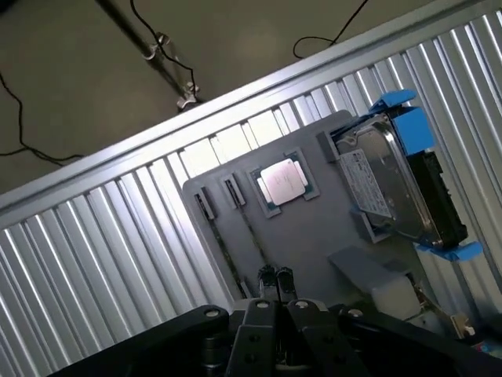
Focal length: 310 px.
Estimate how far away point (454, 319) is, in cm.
23.1
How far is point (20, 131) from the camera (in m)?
1.20
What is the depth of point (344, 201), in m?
0.35
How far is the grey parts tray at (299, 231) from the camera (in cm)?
34.8
